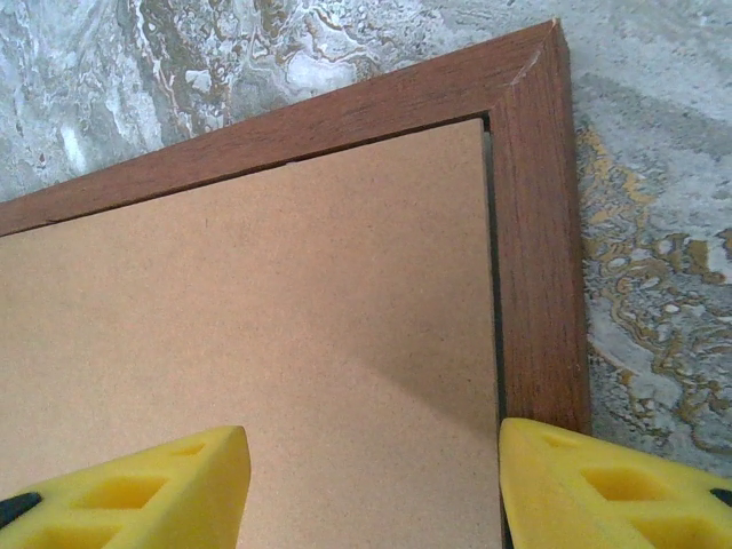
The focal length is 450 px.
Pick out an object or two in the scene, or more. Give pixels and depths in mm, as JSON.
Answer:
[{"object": "board", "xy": [264, 310], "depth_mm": 138}, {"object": "rail", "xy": [538, 229], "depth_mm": 96}]

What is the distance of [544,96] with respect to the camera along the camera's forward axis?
9.5cm

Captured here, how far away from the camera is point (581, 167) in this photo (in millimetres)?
100

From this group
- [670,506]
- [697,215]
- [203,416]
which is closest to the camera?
[670,506]

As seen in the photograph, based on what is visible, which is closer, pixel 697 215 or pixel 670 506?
pixel 670 506

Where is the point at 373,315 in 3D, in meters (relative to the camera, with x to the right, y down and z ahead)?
(0.002, 0.010, 0.117)

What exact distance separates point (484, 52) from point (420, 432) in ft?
0.300

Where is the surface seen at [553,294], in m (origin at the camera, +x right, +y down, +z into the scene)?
(0.040, 0.004, 0.095)

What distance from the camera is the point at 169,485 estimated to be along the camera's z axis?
0.219 ft

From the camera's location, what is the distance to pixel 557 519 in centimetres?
6.6

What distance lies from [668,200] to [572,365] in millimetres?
39

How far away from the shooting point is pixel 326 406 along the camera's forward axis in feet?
0.412

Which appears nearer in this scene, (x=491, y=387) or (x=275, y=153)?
(x=491, y=387)

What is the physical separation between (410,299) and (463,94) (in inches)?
1.97

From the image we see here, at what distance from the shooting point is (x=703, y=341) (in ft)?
0.292

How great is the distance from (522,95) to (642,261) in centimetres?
4.4

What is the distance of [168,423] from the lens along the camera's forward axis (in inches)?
6.50

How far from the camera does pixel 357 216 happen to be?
0.119 m
